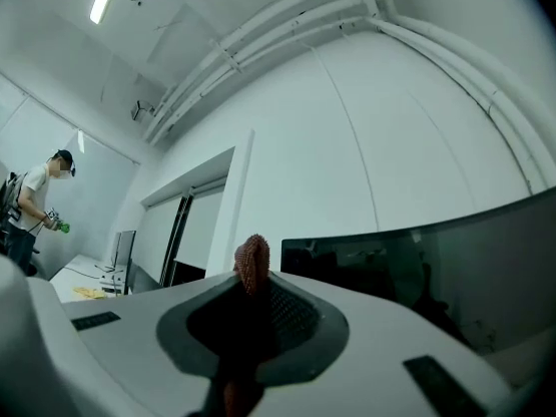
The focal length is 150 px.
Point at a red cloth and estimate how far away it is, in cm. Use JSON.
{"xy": [251, 264], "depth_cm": 8.9}
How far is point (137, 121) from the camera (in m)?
2.08
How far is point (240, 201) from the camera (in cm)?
62.4
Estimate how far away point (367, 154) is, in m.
0.39
